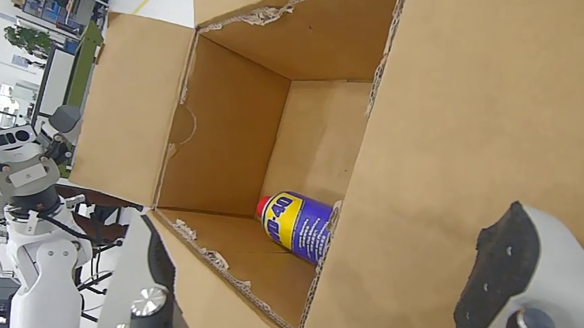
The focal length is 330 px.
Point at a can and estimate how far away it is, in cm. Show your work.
Pixel: (295, 220)
Endpoints: (284, 247), (302, 195)
Apparent size = √((302 - 284)² + (247 - 195)²) = 55 px
Actual size ≈ 6.1 cm
Depth = focal length × actual size / apparent size = 330 × 6.1 / 55 = 36.6 cm
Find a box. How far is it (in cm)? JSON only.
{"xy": [419, 97], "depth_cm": 16.0}
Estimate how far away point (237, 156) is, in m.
0.46
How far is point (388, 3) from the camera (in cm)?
21.5
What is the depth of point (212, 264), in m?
0.29
